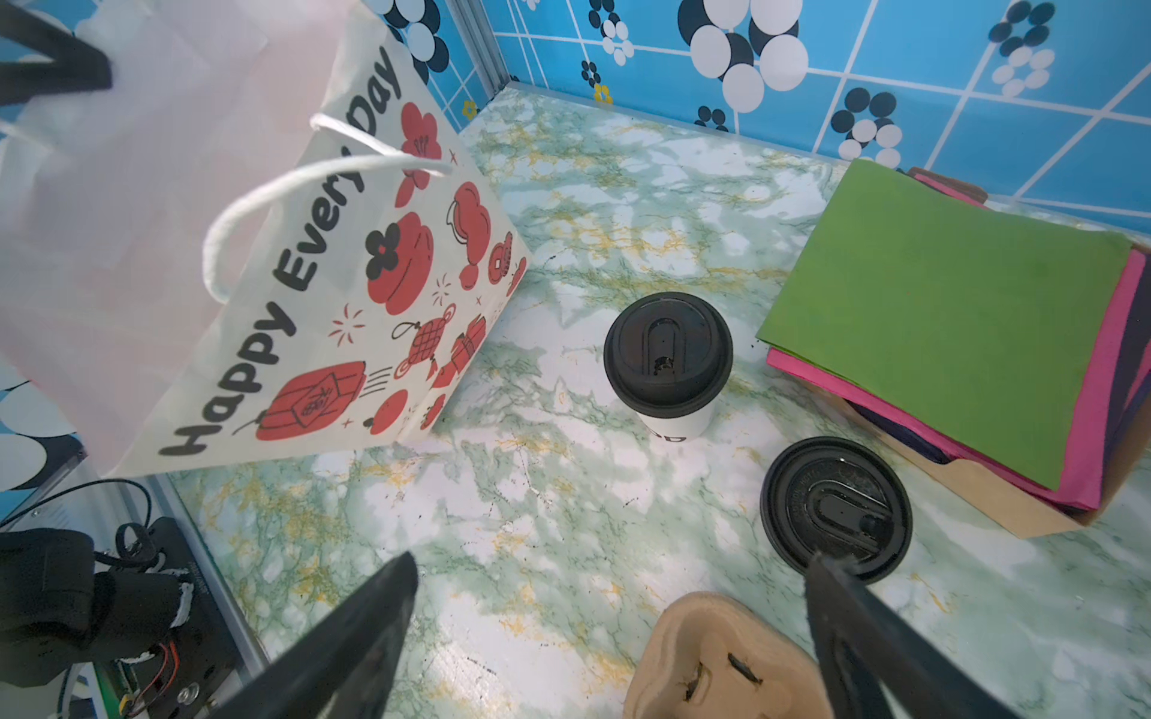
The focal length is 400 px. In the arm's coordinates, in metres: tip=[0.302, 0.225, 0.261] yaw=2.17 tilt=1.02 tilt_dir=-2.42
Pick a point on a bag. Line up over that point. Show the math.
Bag: pixel (385, 265)
Spot straight below the gripper: (667, 598)
Offset right in the image ≈ -0.155 m
Offset up in the image ≈ 0.171 m
Image right, in the arm's axes = (cos(yaw), sin(yaw)) = (cos(2.17), sin(2.17)) = (-0.564, 0.826)
Image up, in the arm's axes = (-sin(yaw), cos(yaw)) = (-0.826, -0.564)
Move = offset right · image right + offset up · image up = -0.155 · (-0.564, 0.826) + 0.171 · (-0.826, -0.564) = (-0.054, -0.224) m
Goal = tip + move = (0.302, 0.225) + (-0.054, -0.224) = (0.248, 0.001) m
Distance to move = √((-0.054)² + (-0.224)²) = 0.230 m
Lined up before the move (within 0.02 m)? 0.230 ≥ 0.02, so no
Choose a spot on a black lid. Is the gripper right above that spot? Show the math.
Black lid: pixel (833, 498)
Spot straight below the gripper: (667, 598)
Offset right in the image ≈ 0.115 m
Offset up in the image ≈ 0.051 m
Image right, in the arm's axes = (cos(yaw), sin(yaw)) = (cos(2.17), sin(2.17)) = (-0.564, 0.826)
Image up, in the arm's axes = (-sin(yaw), cos(yaw)) = (-0.826, -0.564)
Move = offset right · image right + offset up · image up = 0.115 · (-0.564, 0.826) + 0.051 · (-0.826, -0.564) = (-0.107, 0.066) m
Goal = tip + move = (0.302, 0.225) + (-0.107, 0.066) = (0.195, 0.291) m
Distance to move = √((-0.107)² + 0.066²) = 0.126 m
Lined up (within 0.02 m)? 0.126 ≥ 0.02, so no
